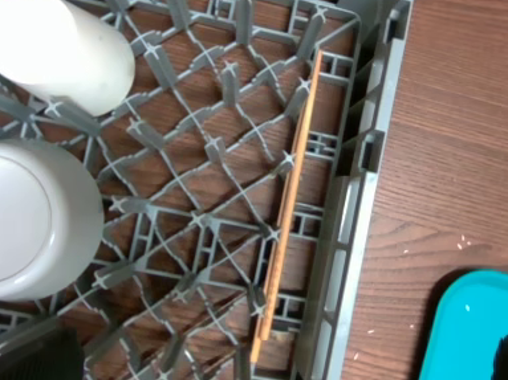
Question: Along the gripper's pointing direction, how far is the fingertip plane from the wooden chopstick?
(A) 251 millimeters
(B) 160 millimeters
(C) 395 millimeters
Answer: A

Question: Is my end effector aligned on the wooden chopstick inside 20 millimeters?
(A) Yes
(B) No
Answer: B

